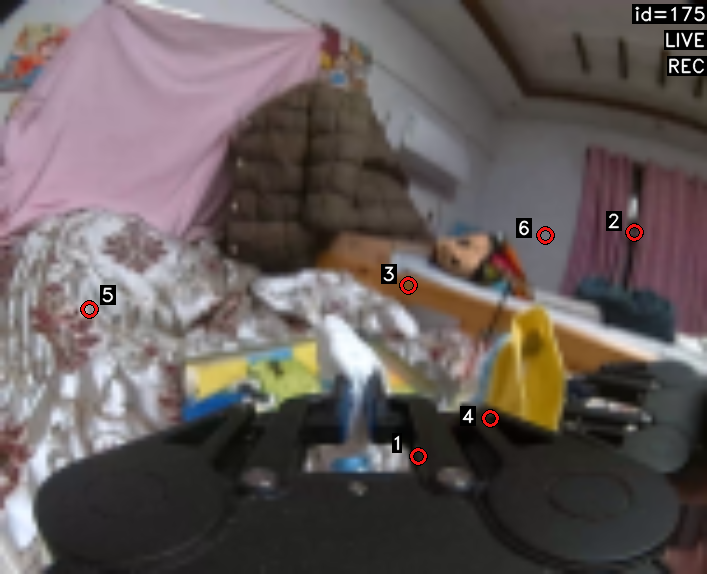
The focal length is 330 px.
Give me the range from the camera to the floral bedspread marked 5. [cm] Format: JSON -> {"result_cm": 46.7}
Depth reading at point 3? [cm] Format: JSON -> {"result_cm": 76.4}
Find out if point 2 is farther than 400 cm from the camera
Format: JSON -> {"result": false}
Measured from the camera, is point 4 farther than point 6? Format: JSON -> {"result": false}
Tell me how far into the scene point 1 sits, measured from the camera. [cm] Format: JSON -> {"result_cm": 7.1}
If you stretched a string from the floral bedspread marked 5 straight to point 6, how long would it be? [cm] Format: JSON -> {"result_cm": 316.4}
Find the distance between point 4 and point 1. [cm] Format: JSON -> {"result_cm": 2.9}
